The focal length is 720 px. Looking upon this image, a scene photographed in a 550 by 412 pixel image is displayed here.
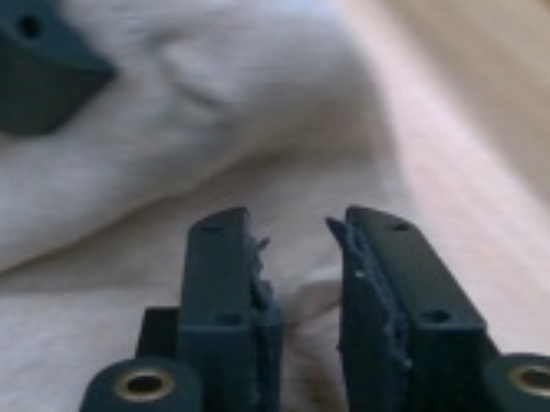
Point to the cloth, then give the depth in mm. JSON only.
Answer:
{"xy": [232, 103], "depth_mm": 98}

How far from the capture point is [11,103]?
9.2 centimetres

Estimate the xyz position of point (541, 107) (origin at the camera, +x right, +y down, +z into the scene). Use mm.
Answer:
(61, -23, 168)

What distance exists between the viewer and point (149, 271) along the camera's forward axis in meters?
0.127

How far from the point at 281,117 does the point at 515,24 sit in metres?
0.103

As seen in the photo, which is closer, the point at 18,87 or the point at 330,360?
the point at 18,87

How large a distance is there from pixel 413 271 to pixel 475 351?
0.045 ft

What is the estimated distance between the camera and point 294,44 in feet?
0.326

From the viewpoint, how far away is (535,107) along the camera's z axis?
0.168 metres

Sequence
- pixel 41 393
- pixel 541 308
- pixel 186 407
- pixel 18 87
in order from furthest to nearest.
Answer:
pixel 541 308 → pixel 41 393 → pixel 18 87 → pixel 186 407

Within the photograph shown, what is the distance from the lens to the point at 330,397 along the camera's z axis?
11.7 centimetres

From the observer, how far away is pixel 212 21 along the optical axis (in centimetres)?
9.6

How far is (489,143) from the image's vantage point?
16.1 centimetres

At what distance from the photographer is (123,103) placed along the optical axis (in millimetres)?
96

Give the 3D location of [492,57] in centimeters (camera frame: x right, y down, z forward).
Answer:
(5.2, -3.6, 17.5)

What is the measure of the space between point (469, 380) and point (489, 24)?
13.5cm

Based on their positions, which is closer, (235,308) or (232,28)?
(235,308)

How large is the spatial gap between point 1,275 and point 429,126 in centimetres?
9.6
